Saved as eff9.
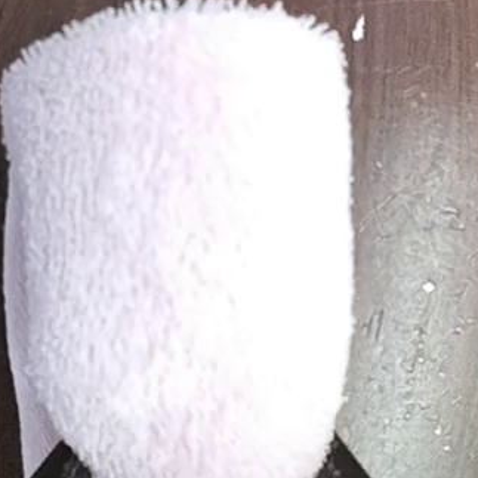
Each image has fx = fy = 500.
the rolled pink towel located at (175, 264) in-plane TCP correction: Left: 0.004 m / up: 0.048 m.
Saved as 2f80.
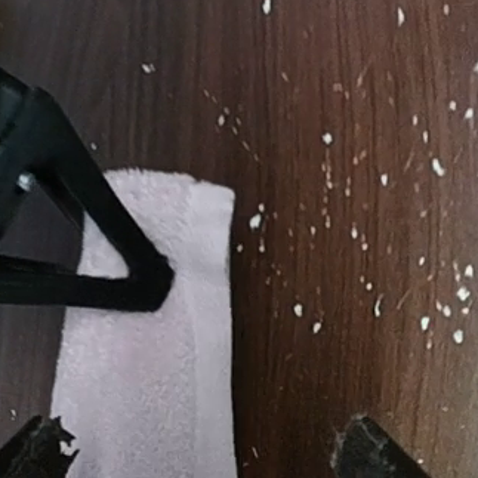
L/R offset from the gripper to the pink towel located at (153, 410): Left: 0.015 m.
